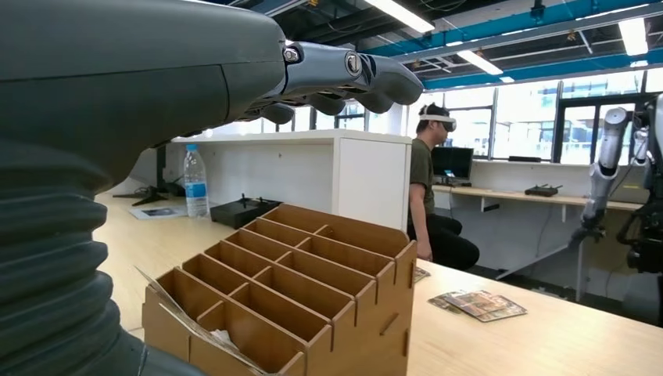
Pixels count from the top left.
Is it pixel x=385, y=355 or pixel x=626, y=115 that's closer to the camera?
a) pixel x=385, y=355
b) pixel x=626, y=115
a)

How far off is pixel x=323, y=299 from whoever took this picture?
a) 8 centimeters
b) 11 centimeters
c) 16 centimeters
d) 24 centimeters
d)

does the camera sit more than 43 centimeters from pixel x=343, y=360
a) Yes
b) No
b)

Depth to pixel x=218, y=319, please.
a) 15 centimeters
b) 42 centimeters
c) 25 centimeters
c)

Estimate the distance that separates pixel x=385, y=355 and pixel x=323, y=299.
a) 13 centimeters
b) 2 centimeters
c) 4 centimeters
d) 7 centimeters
d)

